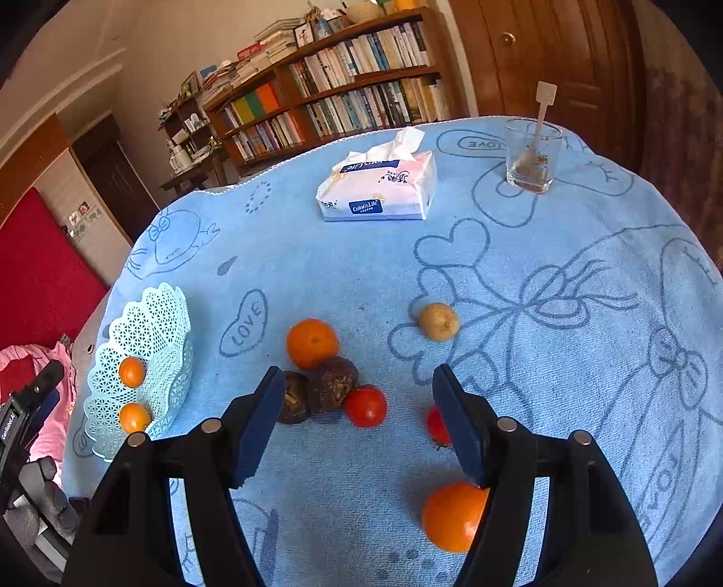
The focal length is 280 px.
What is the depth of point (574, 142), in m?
0.281
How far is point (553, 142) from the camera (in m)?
0.209
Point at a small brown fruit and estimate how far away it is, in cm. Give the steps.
Pixel: (438, 319)
Edge pixels: (426, 305), (450, 338)
Size in pixels = √((450 − 426)² + (338 − 305)²) = 41 px
Actual size ≈ 2.8 cm
Depth = focal length × actual size ÷ size in pixels = 280 × 2.8 ÷ 41 = 19.1 cm
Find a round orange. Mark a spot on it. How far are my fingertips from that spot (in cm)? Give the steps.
Where the fingertips would meet: at (361, 374), depth ≈ 12.9 cm
Round orange: at (312, 341), depth ≈ 19.5 cm
Forward = object depth − fingertip depth = 19.5 − 12.9 = 6.6 cm
Right of the fingertips ≈ -3.4 cm
Down from the fingertips ≈ -0.5 cm
Distance = √(forward² + right² + down²) = √(6.6² + (-3.4)² + (-0.5)²) = 7.4 cm
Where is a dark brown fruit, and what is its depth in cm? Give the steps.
Pixel: (335, 378)
Edge pixels: (312, 372), (344, 398)
Size in pixels = √((344 − 312)² + (398 − 372)²) = 41 px
Actual size ≈ 2.6 cm
Depth = focal length × actual size ÷ size in pixels = 280 × 2.6 ÷ 41 = 17.8 cm
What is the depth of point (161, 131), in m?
2.315
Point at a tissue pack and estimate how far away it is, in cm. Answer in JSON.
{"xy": [392, 186], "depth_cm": 26.6}
